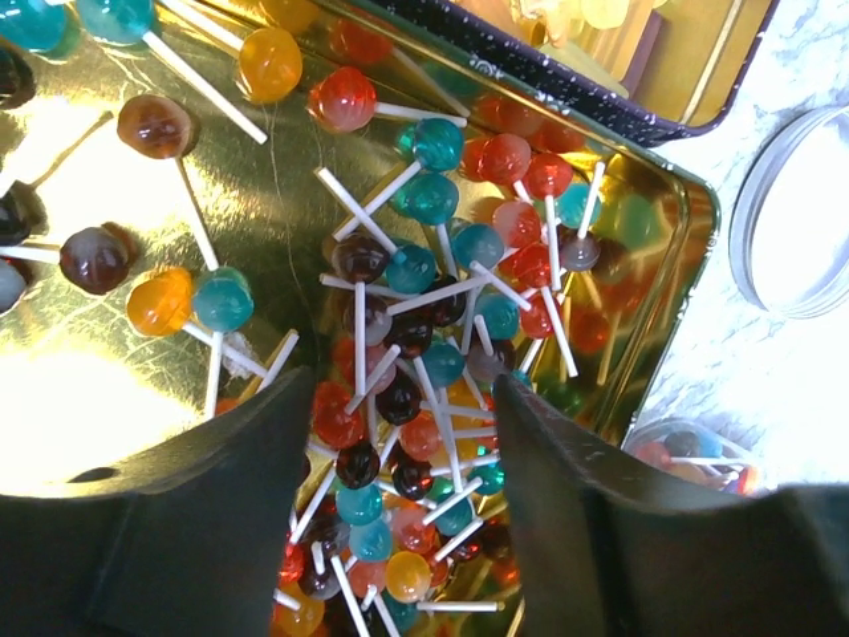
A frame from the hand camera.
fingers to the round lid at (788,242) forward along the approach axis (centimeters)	8.3
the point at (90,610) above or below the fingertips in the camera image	below
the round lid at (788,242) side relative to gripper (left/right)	right
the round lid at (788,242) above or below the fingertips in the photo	above
